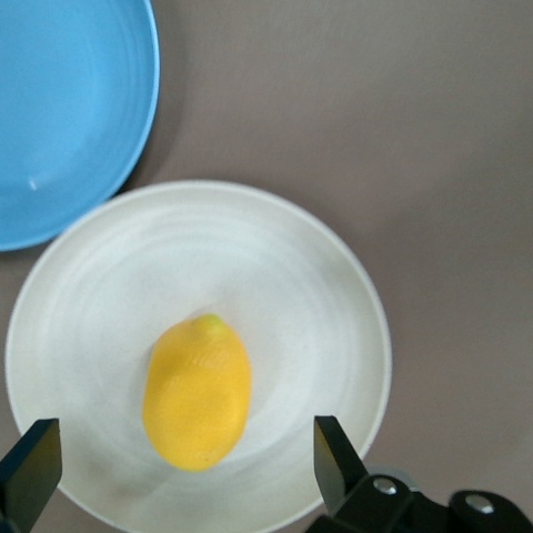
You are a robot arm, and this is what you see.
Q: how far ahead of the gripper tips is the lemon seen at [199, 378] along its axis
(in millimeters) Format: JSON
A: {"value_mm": 53}
